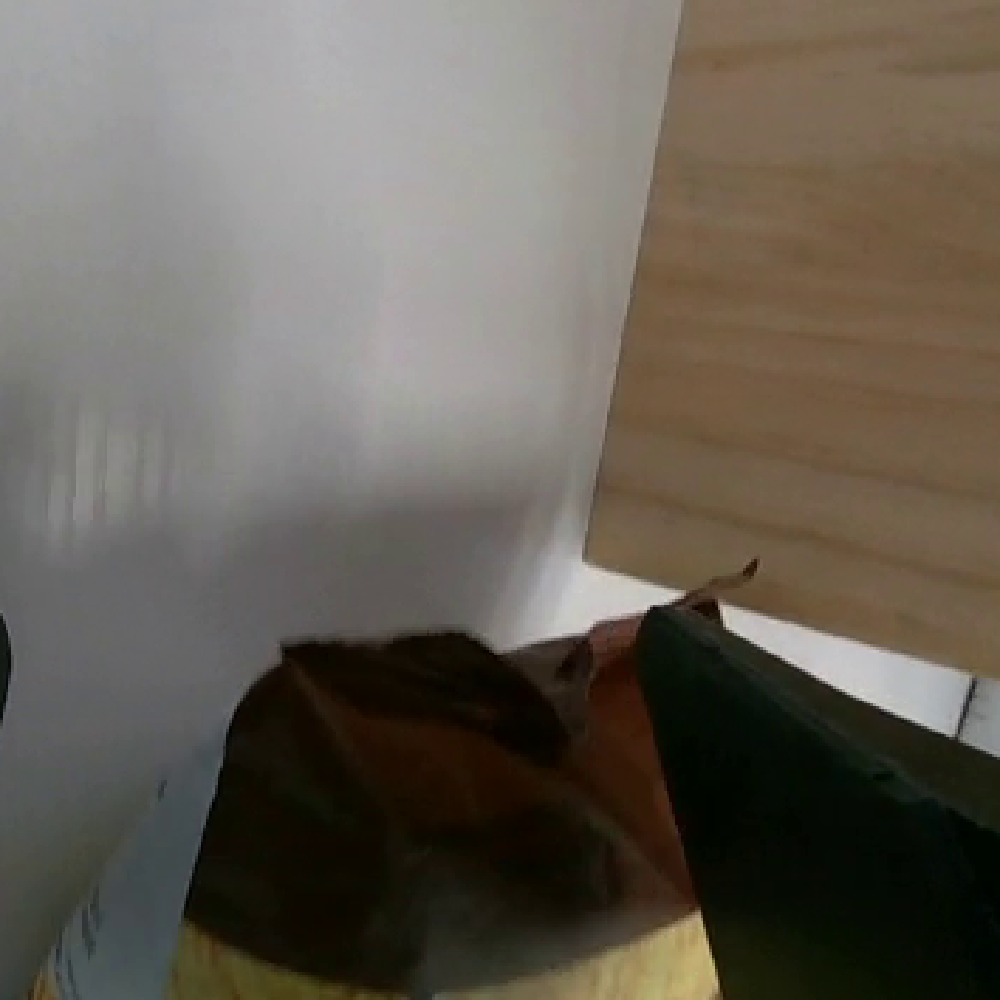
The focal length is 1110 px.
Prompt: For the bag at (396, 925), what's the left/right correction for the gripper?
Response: 0.3 inches to the right

